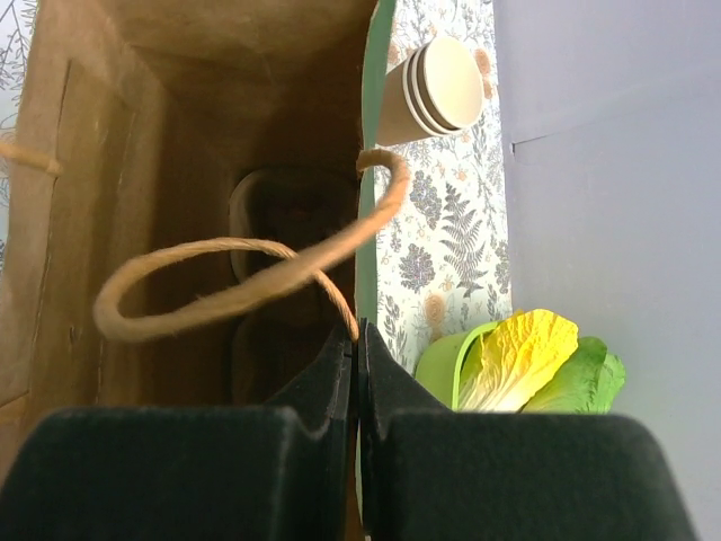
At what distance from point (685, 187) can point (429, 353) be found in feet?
1.21

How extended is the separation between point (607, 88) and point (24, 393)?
692mm

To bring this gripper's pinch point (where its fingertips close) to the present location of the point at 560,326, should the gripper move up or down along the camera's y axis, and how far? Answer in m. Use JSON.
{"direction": "down", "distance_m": 0.037}

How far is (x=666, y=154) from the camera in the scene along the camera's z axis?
21.33 inches

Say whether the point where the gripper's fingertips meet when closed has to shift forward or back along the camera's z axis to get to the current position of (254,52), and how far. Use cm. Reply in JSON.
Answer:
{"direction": "forward", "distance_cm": 4.3}

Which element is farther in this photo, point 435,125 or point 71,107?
point 435,125

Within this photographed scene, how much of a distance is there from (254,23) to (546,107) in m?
0.59

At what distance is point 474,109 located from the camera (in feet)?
1.43

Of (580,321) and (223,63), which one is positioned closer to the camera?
(223,63)

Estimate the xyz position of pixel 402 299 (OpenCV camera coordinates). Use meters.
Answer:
(0.049, 0.028, 0.520)

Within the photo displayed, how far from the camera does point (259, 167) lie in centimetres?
32.8

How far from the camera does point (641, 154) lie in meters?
0.56

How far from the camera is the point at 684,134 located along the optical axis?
0.53m

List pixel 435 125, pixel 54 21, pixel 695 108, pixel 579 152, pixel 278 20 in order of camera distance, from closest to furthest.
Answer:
pixel 54 21, pixel 278 20, pixel 435 125, pixel 695 108, pixel 579 152

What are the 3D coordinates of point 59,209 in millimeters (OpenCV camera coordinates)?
(-107, -24, 156)

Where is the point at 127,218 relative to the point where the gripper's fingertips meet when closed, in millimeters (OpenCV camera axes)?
(-104, -45, 50)

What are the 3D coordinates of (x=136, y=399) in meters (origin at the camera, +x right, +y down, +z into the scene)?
(-0.105, 0.058, 0.207)

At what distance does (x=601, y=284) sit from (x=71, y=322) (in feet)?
2.03

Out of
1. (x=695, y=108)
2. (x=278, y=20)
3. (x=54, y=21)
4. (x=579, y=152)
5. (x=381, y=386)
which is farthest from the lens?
(x=579, y=152)

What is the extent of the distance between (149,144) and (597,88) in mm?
607

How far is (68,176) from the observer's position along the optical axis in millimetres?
159

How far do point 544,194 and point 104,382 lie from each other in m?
0.63

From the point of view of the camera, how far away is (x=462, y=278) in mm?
596

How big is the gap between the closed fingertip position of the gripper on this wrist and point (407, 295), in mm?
381

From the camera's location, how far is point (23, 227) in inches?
5.58

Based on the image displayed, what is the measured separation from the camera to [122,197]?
0.640 ft

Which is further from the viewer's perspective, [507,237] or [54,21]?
[507,237]
